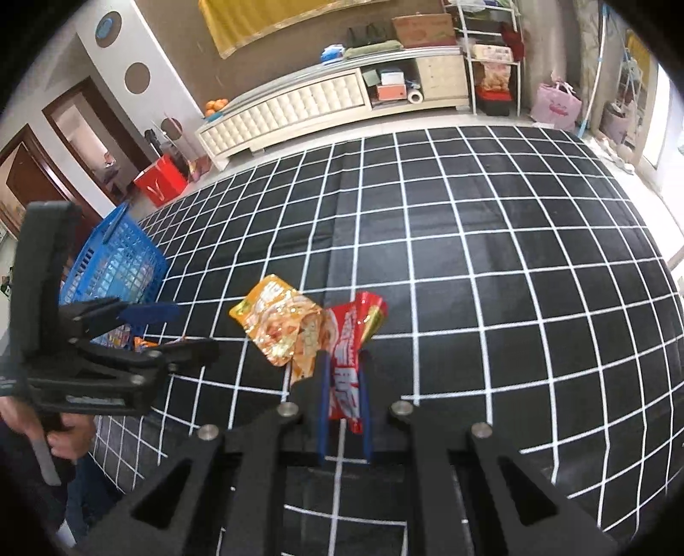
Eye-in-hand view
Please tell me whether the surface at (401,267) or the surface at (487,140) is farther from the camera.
The surface at (487,140).
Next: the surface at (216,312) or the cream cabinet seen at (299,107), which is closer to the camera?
The surface at (216,312).
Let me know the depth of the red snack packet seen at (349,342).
0.112 m.
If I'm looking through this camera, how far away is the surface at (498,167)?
0.266 m.
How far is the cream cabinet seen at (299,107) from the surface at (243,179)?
1.185 m.
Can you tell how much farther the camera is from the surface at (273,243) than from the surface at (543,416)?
0.175 m.
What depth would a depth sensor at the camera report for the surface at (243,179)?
0.437 m.
